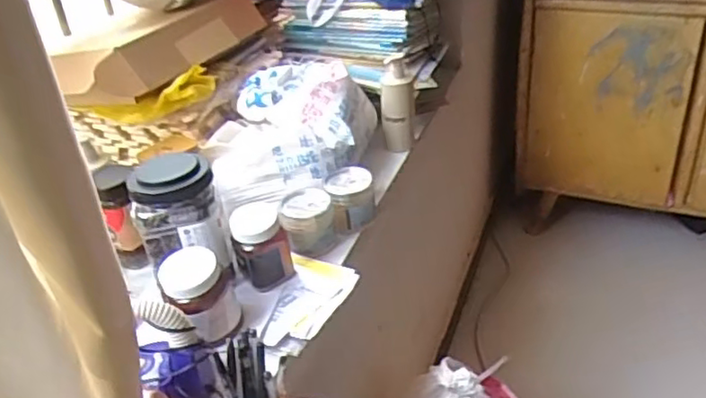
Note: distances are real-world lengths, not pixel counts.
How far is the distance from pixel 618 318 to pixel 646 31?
947mm

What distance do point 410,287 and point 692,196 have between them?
0.890 meters

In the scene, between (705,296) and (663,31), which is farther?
(705,296)

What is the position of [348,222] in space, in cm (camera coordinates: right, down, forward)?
(-0.8, 3.7, 101.1)

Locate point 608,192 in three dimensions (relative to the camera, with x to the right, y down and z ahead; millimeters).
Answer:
(781, -19, 1963)

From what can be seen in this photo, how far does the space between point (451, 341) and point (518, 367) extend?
23.6 cm

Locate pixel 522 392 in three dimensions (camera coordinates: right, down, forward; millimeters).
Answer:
(555, 633, 2104)

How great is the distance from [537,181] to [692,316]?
65.5 centimetres

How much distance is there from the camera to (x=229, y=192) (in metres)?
1.031

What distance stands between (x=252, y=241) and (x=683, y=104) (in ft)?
4.663

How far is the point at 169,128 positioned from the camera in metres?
1.103

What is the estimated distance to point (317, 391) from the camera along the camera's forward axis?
7.096 feet

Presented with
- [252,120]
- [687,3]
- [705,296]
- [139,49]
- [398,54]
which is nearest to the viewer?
[139,49]

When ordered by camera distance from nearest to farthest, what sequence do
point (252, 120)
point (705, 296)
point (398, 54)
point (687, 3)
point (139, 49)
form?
point (139, 49) → point (252, 120) → point (398, 54) → point (687, 3) → point (705, 296)

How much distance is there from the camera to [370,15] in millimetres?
1304

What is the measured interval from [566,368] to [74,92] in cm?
174.8

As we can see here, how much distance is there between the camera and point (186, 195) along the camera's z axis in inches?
33.86

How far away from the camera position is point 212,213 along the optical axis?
34.54 inches

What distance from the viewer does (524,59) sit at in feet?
6.283

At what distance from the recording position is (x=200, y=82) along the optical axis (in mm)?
1076

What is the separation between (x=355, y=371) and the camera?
2166 mm

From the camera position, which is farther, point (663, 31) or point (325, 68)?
point (663, 31)

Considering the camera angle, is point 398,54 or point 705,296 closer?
point 398,54
